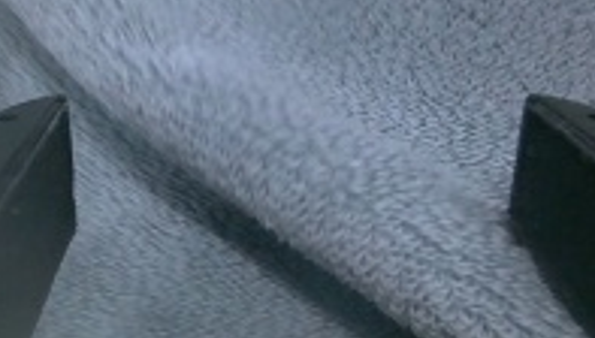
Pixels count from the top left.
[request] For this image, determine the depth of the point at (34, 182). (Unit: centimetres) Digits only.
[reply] 8.8
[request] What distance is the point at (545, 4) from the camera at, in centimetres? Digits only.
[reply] 14.9
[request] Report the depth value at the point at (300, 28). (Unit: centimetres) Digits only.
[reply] 15.9
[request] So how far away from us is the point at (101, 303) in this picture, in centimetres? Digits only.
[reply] 13.6
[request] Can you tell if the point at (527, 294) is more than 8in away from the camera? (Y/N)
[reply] N
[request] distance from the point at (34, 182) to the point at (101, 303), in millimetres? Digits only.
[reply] 54
